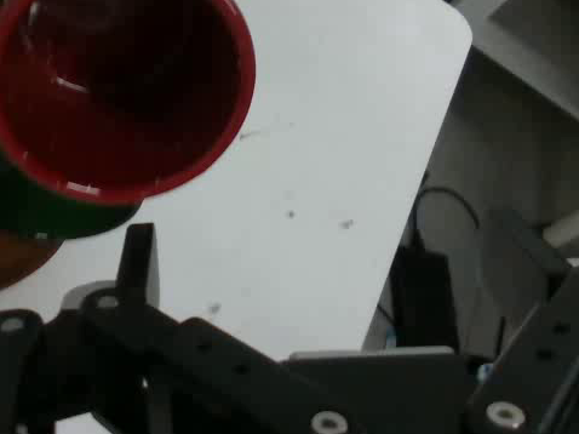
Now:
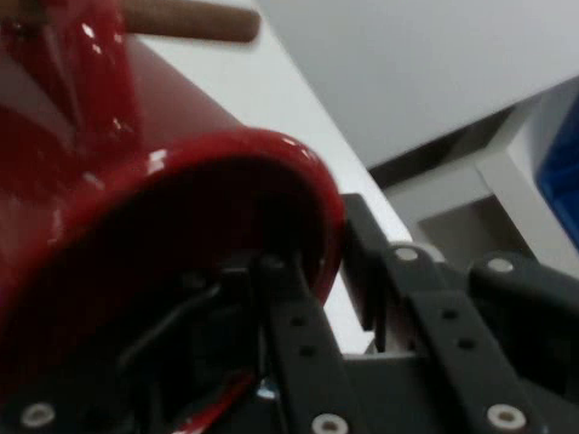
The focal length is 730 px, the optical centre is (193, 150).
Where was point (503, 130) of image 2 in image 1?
out of view
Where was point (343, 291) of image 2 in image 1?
[411, 76]
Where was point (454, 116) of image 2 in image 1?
out of view
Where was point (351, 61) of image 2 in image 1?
out of view
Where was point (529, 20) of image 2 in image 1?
out of view
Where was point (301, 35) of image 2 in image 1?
out of view
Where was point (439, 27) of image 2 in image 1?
out of view
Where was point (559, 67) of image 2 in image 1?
out of view
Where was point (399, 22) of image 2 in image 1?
out of view
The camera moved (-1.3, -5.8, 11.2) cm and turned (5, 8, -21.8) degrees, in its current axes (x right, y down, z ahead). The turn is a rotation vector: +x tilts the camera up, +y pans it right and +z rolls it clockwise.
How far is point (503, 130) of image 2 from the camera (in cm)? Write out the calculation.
In image 1: out of view, so can't triangulate
Depth by eye: about 106.4 cm
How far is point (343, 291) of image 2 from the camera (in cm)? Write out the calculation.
In image 1: (411, 76)
Lens distortion: small
Corrected for the turn = (411, 76) rotated by (-5, -8, 21.8) degrees = (306, 204)
Parallax in y = 204 - 291 = -87 px
Pixels from centre = 204 - 150 = 54 px
Depth = (focal length * move down - pixels from centre * move ahead) / parallax = (730 * (-5.8) - 54 * 11.2) / (-87) = (-4234 - 604.8) / (-87) = -4838.8 / (-87) = 55.6 cm
